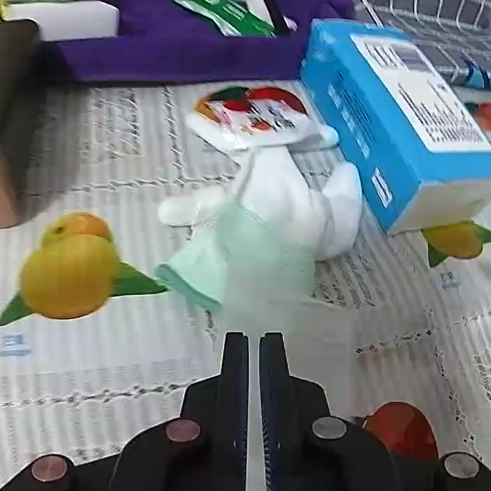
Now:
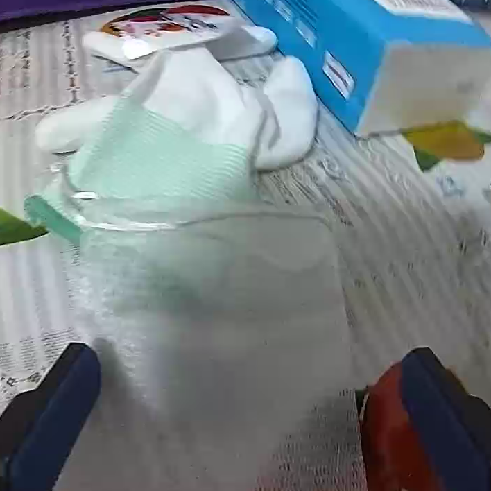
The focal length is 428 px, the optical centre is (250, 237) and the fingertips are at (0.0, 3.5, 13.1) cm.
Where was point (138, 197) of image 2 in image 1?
[239, 279]
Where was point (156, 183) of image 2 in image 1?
[251, 269]
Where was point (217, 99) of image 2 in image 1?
[293, 200]
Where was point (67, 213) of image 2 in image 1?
[189, 283]
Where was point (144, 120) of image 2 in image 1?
[244, 217]
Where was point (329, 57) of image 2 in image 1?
[377, 172]
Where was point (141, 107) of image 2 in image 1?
[241, 205]
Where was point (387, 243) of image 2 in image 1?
[395, 321]
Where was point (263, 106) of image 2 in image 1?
[325, 209]
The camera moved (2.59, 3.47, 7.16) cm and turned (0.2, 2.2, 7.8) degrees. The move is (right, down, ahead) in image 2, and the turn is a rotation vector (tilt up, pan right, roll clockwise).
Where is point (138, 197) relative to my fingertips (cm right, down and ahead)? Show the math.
In image 1: (239, 279)
Lens distortion: small
Corrected for the turn = (239, 279) rotated by (-0.2, -2.2, -7.8) degrees = (228, 283)
Parallax in x = 228 - 138 = 90 px
Pixels from centre = 228 - 250 = -22 px
Depth = (focal length · move right - pixels from centre · move ahead) / parallax = (428 · 2.59 - (-22) · 7.16) / 90 = (1108.52 - (-157.52)) / 90 = 1266.04 / 90 = 14.1 cm
Right of the camera = (x - centre x) · depth / focal length = (138 - 250) · 14.1 / 428 = -3.7 cm
Down from the camera = (y - centre y) · depth / focal length = (197 - 237) · 14.1 / 428 = -1.3 cm
From the fingertips = (right, down, depth) - fingertips = (-3.7, -1.3, 14.1) - (0.0, 3.5, 13.1) = (-3.7, -4.8, 1.0) cm
Between the fingers? no
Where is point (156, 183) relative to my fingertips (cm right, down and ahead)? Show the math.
In image 1: (251, 269)
Lens distortion: small
Corrected for the turn = (251, 269) rotated by (-0.2, -2.2, -7.8) degrees = (239, 271)
Parallax in y = 271 - 183 = 88 px
Pixels from centre = 271 - 237 = 34 px
Depth = (focal length · move down - pixels from centre · move ahead) / parallax = (428 · 3.47 - 34 · 7.16) / 88 = (1485.16 - 243.44) / 88 = 1241.72 / 88 = 14.1 cm
Right of the camera = (x - centre x) · depth / focal length = (156 - 250) · 14.1 / 428 = -3.1 cm
Down from the camera = (y - centre y) · depth / focal length = (183 - 237) · 14.1 / 428 = -1.8 cm
From the fingertips = (right, down, depth) - fingertips = (-3.1, -1.8, 14.1) - (0.0, 3.5, 13.1) = (-3.1, -5.3, 1.0) cm
Between the fingers? no
